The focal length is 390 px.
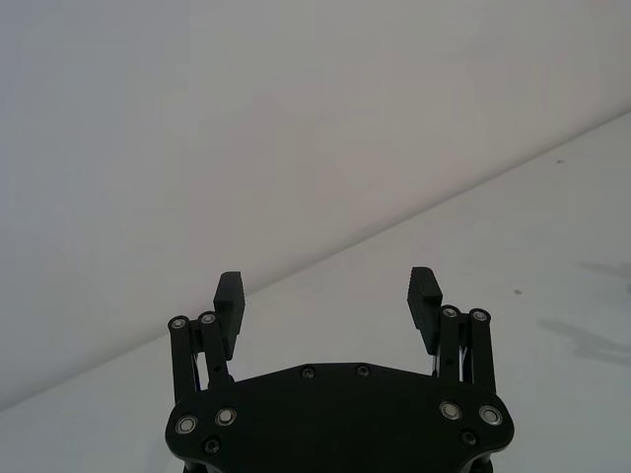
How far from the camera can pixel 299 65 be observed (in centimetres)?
38.3

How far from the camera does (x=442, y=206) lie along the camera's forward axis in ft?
1.653

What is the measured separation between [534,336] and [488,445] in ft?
0.830

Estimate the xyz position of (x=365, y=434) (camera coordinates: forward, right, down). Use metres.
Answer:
(0.093, 0.012, 0.047)

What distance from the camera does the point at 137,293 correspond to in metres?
0.392

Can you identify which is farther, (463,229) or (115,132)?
(463,229)

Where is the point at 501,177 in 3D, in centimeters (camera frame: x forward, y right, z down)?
(55.2, 26.7, -8.6)

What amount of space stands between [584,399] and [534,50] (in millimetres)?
482

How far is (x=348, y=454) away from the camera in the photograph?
8.9 cm

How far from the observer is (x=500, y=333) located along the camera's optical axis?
12.23 inches

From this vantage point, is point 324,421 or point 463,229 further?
point 463,229

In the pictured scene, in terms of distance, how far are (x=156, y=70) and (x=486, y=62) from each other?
41.0 centimetres

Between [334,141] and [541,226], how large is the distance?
252mm

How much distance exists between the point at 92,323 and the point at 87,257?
0.239ft

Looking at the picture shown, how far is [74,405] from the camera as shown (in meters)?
0.326

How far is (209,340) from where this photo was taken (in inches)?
5.40

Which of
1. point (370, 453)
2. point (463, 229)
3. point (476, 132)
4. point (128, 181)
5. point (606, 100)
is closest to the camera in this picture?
point (370, 453)

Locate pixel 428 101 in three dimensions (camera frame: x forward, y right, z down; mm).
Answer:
(485, 142, -171)

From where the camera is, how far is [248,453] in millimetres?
89

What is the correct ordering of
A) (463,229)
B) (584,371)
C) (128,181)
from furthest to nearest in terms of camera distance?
(463,229) → (128,181) → (584,371)

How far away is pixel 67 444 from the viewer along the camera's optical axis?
0.293 meters

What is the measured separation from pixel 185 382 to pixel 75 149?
0.276 m

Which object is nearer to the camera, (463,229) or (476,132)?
(463,229)
